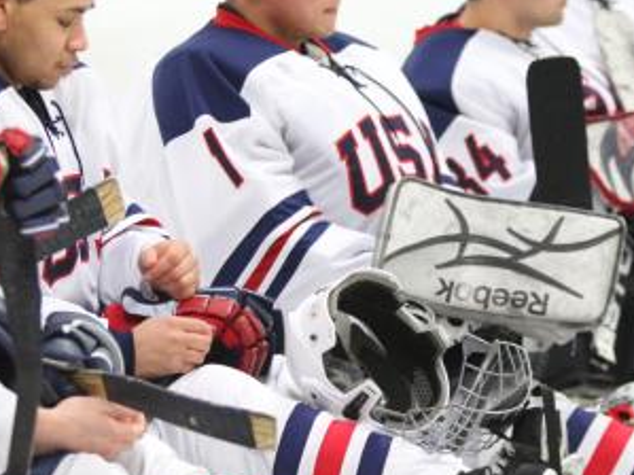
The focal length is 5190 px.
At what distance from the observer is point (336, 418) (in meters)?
7.63

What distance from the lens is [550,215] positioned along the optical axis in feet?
25.6

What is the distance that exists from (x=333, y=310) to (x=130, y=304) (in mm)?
481

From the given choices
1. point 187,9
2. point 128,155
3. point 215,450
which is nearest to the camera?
point 215,450

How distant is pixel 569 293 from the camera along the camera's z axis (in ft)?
25.5

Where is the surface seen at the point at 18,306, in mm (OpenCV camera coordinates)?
(-344, 79, 5971)

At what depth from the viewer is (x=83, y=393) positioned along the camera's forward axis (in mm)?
6725

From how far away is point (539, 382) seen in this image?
7.95 m

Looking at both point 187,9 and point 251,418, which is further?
point 187,9

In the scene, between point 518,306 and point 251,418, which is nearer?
point 251,418

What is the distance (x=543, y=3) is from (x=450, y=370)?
2.25 metres

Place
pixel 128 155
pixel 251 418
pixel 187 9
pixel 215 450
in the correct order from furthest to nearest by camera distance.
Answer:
pixel 187 9, pixel 128 155, pixel 215 450, pixel 251 418

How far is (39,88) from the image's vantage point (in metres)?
7.76

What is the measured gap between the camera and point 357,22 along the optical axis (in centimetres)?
1810

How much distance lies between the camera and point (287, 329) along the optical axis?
7.84 m

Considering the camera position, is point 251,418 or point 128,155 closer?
point 251,418

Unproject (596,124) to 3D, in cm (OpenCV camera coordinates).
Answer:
(53, -21, 982)

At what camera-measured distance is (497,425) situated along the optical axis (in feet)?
25.7

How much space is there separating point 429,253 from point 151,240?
1.43ft

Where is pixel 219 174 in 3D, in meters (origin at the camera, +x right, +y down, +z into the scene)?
(-0.16, -0.10, 8.55)

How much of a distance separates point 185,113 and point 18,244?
2.78 m

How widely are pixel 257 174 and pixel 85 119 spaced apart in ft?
1.92

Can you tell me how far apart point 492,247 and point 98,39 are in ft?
31.6
